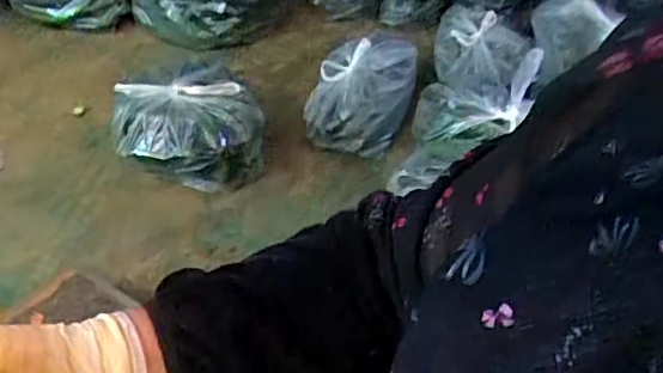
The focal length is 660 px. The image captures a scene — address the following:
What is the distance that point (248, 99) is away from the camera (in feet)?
4.582

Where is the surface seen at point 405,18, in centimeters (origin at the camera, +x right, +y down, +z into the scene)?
(19.9, -45.5, 179.2)

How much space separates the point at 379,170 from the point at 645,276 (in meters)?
1.218

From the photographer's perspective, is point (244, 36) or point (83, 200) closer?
point (83, 200)

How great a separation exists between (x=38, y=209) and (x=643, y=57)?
1.216m

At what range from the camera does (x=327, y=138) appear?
4.542 feet

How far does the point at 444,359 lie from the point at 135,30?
1580 mm

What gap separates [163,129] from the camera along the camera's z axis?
1.251m

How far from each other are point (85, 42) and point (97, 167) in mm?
497

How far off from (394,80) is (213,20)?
1.722ft

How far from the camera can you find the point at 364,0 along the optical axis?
74.17 inches

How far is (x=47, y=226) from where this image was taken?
1258 millimetres

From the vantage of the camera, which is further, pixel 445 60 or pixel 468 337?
pixel 445 60

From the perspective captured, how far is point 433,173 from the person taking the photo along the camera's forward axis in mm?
1144

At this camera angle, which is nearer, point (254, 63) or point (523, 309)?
point (523, 309)

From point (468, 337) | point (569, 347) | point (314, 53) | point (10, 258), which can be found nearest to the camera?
point (569, 347)

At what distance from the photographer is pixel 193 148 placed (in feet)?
4.074

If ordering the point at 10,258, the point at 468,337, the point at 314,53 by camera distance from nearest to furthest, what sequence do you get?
the point at 468,337
the point at 10,258
the point at 314,53

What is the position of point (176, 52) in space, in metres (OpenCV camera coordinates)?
(-0.402, -0.350, 1.721)

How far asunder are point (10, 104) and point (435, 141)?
1.138m

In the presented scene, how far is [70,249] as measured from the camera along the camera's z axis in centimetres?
116.0

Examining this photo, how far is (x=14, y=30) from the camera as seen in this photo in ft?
5.789

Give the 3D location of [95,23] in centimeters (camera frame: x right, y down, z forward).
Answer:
(-61.3, -42.4, 171.9)
